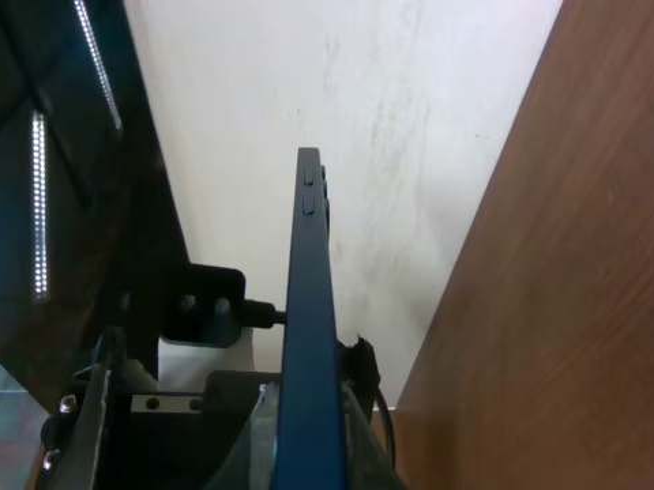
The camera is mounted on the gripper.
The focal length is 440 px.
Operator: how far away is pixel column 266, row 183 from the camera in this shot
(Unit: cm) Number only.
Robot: 52
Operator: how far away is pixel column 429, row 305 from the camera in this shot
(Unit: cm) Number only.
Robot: 72
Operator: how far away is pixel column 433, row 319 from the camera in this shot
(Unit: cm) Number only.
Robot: 74
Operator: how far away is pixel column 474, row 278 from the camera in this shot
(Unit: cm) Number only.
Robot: 58
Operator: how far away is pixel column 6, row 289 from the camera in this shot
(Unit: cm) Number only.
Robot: 81
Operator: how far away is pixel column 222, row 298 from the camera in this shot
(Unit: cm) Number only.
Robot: 25
